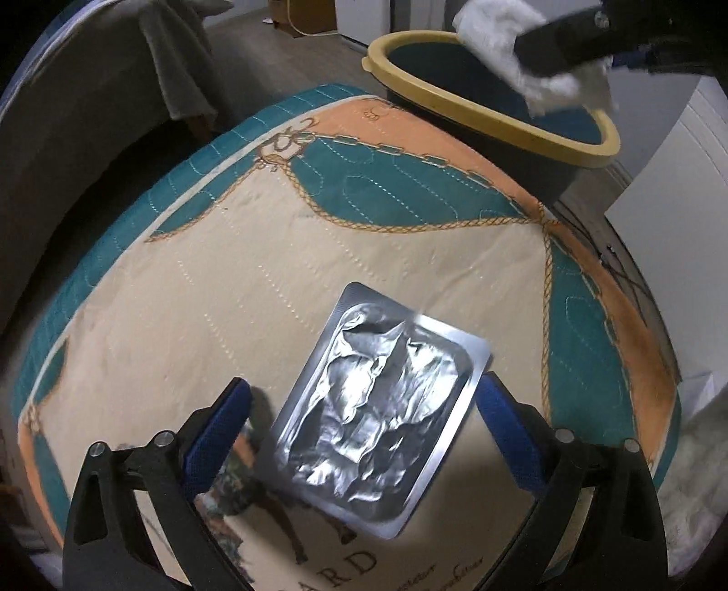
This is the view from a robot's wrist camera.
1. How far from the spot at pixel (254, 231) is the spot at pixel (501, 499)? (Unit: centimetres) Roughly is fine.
18 cm
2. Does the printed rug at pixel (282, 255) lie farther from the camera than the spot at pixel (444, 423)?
yes
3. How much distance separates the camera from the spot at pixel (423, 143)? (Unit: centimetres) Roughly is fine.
15 cm
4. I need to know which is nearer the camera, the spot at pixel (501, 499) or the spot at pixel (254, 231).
the spot at pixel (501, 499)
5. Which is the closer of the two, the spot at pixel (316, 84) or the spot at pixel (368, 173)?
the spot at pixel (368, 173)
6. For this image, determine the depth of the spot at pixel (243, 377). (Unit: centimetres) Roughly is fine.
12 cm
